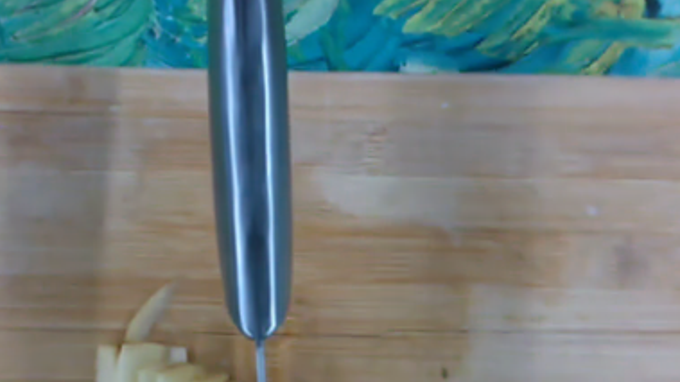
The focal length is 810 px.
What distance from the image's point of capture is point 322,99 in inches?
12.14

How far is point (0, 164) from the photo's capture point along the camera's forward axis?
0.997ft

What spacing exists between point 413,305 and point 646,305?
7.0 centimetres

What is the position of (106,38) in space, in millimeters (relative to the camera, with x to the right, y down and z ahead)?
(-76, -50, 320)

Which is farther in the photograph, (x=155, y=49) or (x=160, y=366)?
(x=155, y=49)

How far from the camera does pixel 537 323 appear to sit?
12.13 inches

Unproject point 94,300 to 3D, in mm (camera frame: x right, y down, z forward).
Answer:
(-77, 33, 303)

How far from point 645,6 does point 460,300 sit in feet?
0.368

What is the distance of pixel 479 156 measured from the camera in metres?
0.310

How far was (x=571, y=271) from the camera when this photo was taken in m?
0.310

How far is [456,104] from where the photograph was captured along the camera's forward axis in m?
0.310

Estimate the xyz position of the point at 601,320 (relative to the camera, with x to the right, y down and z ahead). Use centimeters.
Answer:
(7.8, 3.8, 31.0)

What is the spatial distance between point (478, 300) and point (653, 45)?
0.100m

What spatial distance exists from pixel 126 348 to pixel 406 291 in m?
0.088

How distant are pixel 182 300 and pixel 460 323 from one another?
0.086m

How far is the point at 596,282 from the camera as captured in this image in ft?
1.017

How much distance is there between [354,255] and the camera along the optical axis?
0.306 metres

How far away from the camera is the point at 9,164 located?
0.304 m

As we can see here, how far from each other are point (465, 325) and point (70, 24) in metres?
0.158

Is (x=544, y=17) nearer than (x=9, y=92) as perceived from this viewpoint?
No
